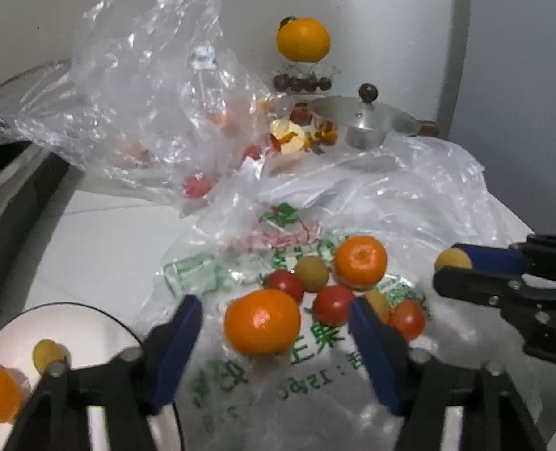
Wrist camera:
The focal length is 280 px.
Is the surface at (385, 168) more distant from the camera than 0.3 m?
no
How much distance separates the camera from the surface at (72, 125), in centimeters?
approximately 24.7 cm
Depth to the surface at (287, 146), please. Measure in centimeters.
approximately 35.4 cm
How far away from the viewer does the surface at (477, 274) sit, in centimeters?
approximately 11.3 cm
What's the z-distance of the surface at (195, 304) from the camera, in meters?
approximately 0.106 m
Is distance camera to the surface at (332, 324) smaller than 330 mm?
yes
